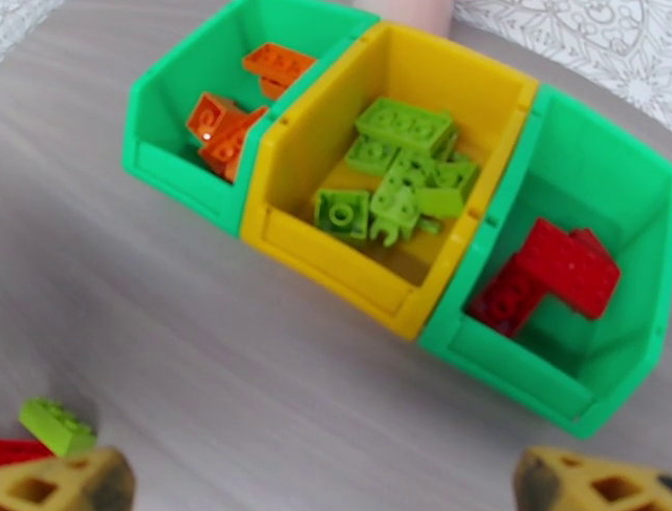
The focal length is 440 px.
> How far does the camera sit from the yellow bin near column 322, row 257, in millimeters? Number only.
241
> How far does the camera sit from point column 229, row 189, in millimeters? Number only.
260
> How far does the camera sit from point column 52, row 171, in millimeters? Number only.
338
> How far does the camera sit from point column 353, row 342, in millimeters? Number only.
264
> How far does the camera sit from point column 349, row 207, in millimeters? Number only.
270
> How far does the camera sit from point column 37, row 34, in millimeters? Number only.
466
